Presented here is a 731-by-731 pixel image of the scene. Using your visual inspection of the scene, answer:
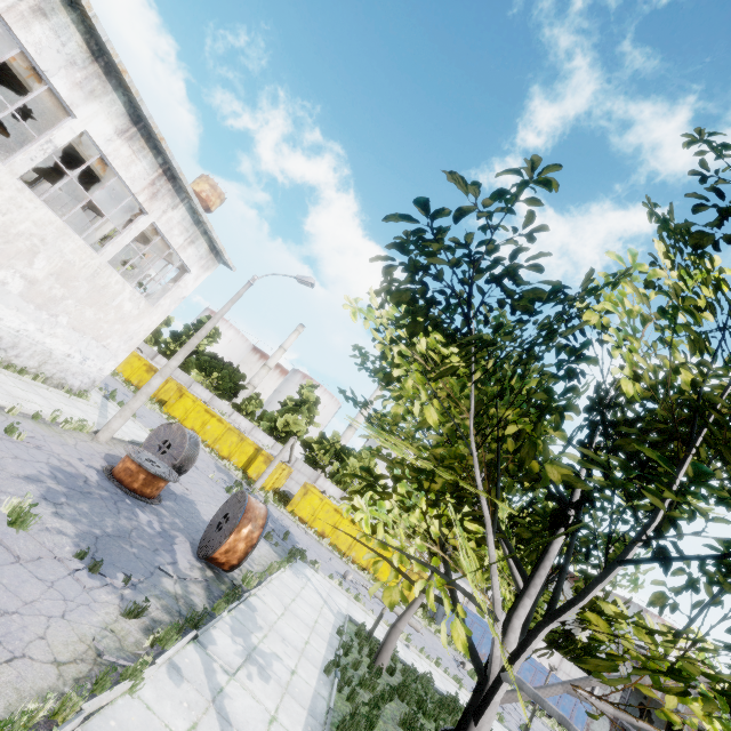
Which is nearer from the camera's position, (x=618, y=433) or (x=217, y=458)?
(x=618, y=433)

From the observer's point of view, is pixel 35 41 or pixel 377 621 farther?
pixel 377 621

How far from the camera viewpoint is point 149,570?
320 inches

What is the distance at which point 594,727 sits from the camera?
8.59 meters

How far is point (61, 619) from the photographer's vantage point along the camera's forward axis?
5379mm

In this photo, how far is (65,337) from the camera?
1526 cm

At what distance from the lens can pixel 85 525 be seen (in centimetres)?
800

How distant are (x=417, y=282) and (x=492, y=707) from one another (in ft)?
14.0

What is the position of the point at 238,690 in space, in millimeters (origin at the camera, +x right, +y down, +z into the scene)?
(-2291, 5845, 6574)

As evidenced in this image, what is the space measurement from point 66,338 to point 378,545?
1686 cm

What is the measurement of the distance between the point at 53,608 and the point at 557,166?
8.15 m

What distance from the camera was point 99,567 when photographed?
675 centimetres

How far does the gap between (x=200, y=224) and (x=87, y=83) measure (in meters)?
6.86

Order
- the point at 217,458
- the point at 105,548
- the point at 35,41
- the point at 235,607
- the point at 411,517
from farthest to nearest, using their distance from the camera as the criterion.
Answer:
the point at 217,458 → the point at 35,41 → the point at 235,607 → the point at 105,548 → the point at 411,517

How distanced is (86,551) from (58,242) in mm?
11362

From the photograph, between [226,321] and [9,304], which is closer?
[9,304]

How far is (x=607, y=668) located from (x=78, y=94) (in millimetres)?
17192

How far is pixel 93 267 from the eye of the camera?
14.6 m

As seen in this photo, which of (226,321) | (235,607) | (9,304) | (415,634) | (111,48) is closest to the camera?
(235,607)

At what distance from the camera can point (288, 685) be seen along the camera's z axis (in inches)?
305

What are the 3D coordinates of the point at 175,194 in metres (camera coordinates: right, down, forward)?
(-8.28, -7.43, 15.91)

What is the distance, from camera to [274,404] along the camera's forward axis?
231 feet

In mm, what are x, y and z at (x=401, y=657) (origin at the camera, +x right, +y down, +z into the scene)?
(1465, 11883, 14883)
